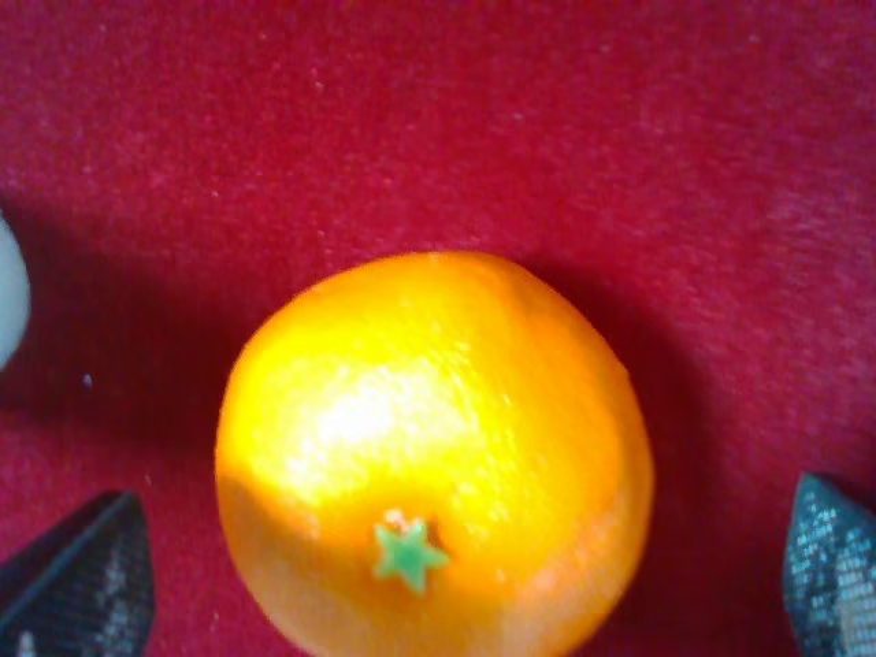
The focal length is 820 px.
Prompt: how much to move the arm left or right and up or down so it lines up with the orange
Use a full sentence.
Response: You point straight at the orange after moving 0.5 cm to the left and 0.9 cm up.

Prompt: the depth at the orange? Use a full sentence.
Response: The orange has a depth from the camera of 12.1 cm.

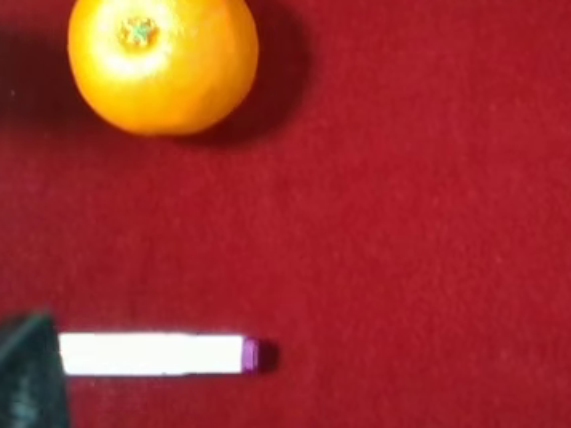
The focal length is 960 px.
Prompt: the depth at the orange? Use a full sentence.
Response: The orange has a depth from the camera of 37.8 cm.

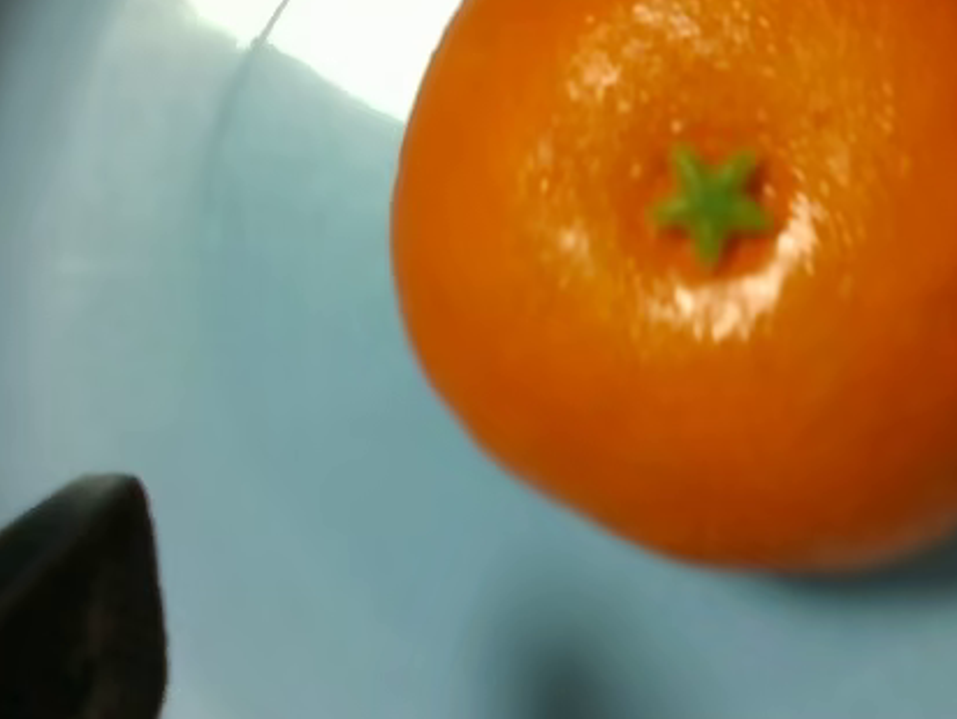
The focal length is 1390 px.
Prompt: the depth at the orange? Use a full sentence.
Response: The orange has a depth from the camera of 12.6 cm.

